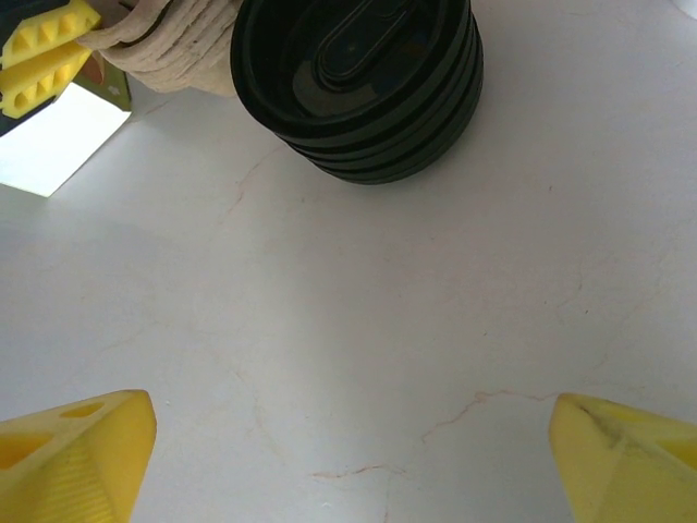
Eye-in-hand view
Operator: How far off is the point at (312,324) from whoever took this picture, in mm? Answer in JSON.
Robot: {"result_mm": 205}
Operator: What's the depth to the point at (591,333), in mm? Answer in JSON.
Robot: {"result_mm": 151}
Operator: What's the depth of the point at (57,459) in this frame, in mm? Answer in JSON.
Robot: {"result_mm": 66}
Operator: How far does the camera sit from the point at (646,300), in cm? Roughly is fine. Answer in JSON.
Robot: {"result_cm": 15}
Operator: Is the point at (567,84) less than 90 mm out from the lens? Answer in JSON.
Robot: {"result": false}
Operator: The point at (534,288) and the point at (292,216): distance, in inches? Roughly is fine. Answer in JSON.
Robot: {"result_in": 5}
